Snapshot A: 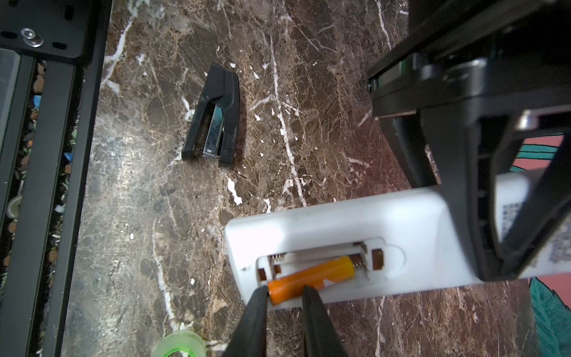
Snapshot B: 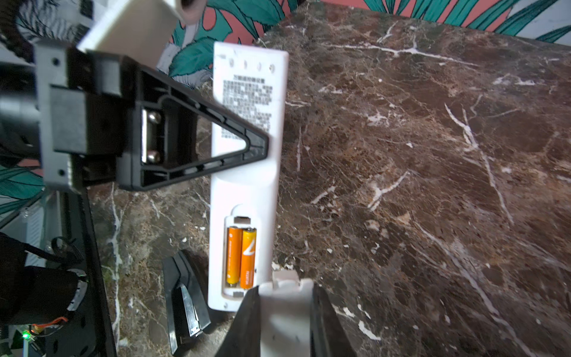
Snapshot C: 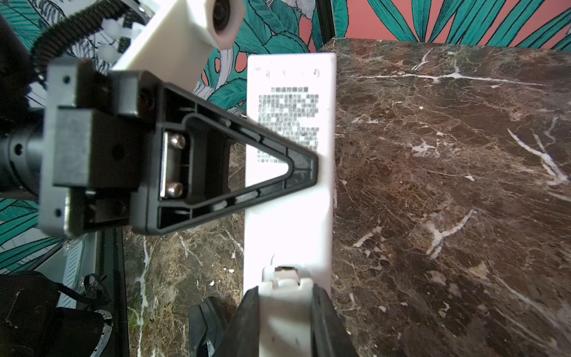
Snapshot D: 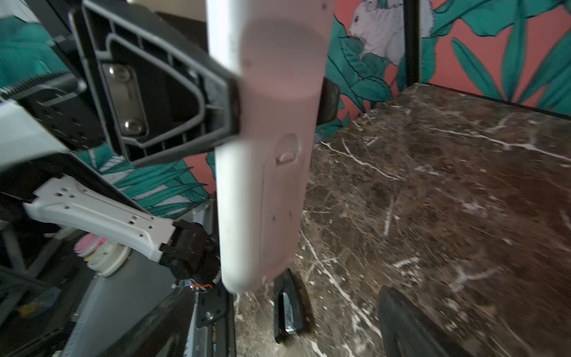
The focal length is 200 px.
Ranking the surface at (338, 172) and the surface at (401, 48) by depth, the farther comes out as the surface at (401, 48).
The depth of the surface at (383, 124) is 0.577m.
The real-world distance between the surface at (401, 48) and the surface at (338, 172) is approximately 0.454m.
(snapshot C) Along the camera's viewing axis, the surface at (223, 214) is 0.098m out.
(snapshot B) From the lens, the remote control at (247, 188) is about 0.142m away.
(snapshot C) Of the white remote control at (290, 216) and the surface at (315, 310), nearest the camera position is the surface at (315, 310).
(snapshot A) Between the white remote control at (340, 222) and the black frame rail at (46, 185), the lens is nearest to the white remote control.
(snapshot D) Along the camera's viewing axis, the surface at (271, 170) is 0.083m out.
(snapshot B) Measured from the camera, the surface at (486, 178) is 0.232m away.
